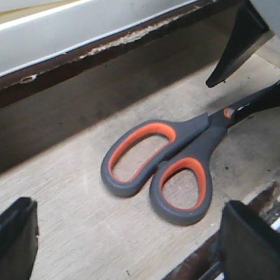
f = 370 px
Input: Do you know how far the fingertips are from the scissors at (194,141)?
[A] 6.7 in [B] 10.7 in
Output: [A]
